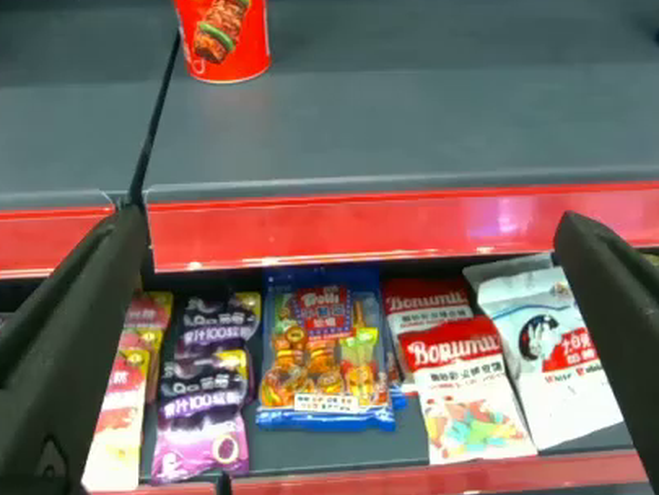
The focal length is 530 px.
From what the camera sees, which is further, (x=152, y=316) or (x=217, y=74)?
(x=152, y=316)

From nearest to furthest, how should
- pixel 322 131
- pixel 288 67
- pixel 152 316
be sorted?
pixel 322 131, pixel 288 67, pixel 152 316

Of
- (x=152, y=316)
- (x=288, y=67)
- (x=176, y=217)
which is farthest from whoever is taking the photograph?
(x=152, y=316)

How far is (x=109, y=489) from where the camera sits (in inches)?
21.94

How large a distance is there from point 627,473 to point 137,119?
2.138 feet

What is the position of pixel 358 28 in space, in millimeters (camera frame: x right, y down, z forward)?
(25, -186, 455)

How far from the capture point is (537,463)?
0.604 metres

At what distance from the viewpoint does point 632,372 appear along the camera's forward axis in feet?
0.338

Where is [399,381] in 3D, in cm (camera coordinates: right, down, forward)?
(8.5, 16.4, 64.8)

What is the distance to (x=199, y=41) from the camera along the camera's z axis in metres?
0.367

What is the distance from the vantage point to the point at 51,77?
39.5 cm

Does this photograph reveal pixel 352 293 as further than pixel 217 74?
Yes

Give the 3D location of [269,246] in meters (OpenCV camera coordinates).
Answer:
(-0.034, 0.000, 0.298)

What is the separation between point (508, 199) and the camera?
11.90 inches

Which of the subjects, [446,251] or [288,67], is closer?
[446,251]

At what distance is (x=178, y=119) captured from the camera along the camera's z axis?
1.137 ft

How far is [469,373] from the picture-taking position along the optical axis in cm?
62.8

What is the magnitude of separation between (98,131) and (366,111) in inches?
6.91

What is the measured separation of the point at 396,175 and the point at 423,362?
387mm

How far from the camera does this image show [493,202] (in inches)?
11.90

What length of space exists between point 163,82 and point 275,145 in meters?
0.126

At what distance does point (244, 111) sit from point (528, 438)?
49.1 centimetres

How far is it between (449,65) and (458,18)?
0.309 feet
